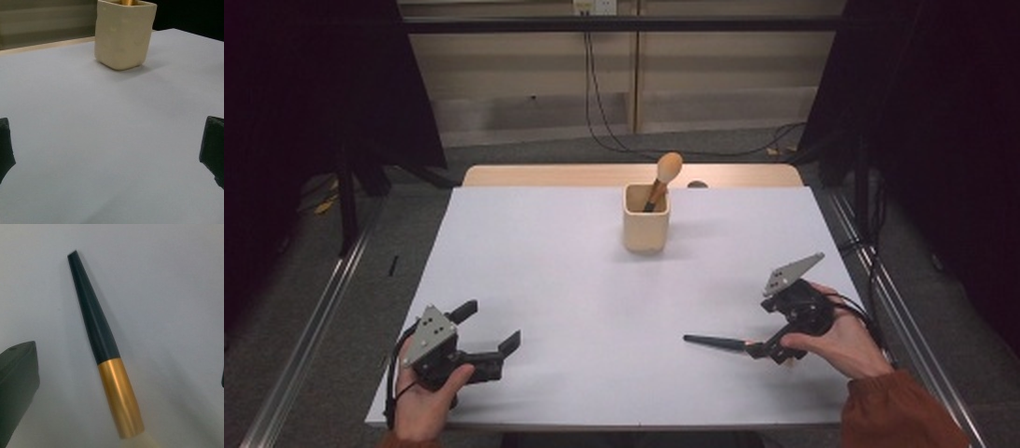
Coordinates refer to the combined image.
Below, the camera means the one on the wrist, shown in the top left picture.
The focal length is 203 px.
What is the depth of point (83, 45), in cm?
48.5
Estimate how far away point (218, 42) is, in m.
0.566
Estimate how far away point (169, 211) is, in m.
0.159
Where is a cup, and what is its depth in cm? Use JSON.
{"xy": [125, 32], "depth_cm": 32.5}
